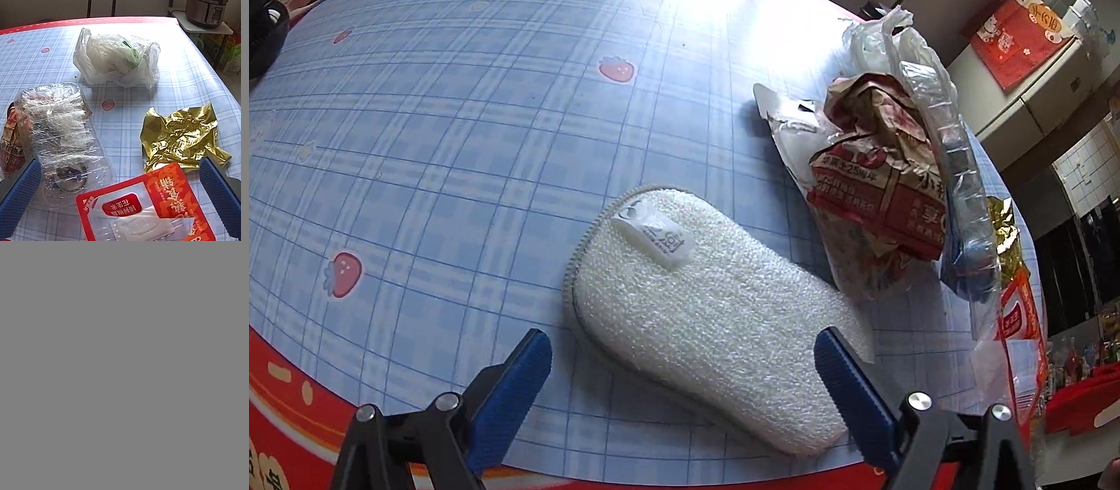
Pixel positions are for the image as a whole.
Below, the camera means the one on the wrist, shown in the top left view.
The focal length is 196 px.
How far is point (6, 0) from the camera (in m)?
1.151
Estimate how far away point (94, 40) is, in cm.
37.0
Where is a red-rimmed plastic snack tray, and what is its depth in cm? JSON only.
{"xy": [145, 221], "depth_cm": 23.6}
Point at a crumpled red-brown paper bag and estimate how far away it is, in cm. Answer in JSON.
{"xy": [13, 142], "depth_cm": 24.9}
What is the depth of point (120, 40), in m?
0.427
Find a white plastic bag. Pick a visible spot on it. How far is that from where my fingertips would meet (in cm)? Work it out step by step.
Where the fingertips would meet: pixel (120, 156), depth ≈ 12.9 cm
White plastic bag: pixel (116, 59), depth ≈ 36.6 cm
Ahead = object depth - fingertip depth = 36.6 - 12.9 = 23.7 cm
Right of the fingertips ≈ -0.4 cm
Down from the fingertips ≈ -11.8 cm
Total distance = sqrt(ahead^2 + right^2 + down^2) = sqrt(23.7^2 + (-0.4)^2 + (-11.8)^2) = 26.5 cm
